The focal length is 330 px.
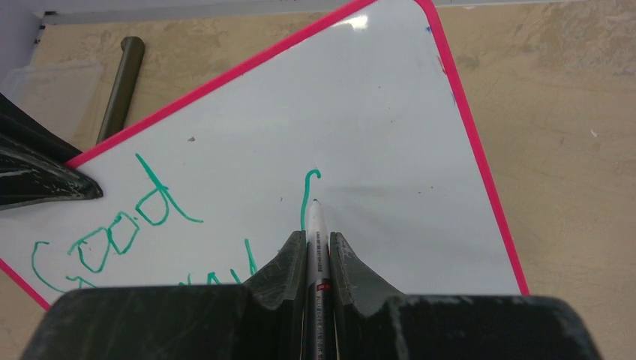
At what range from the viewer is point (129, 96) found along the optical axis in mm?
469

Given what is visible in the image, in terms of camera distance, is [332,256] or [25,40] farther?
[25,40]

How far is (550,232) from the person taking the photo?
288mm

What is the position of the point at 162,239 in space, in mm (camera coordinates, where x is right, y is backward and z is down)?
(-114, -228, 39)

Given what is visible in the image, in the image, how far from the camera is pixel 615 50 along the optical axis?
0.303m

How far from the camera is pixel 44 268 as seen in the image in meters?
0.238

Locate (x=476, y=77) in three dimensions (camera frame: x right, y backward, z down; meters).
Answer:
(0.159, -0.335, -0.111)

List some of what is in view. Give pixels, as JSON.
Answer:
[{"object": "marker", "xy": [316, 225]}]

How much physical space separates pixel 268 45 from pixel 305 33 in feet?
0.902

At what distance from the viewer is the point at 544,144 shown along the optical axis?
0.997ft

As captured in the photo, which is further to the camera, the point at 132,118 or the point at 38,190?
the point at 132,118

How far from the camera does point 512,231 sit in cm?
29.7

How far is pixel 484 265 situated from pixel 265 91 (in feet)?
0.628

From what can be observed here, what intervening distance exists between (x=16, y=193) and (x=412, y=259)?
26.1 centimetres

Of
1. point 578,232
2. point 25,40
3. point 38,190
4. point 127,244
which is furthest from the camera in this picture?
point 25,40

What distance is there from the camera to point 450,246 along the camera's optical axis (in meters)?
0.227

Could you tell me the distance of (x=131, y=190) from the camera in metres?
0.214

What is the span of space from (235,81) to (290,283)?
5.47 inches
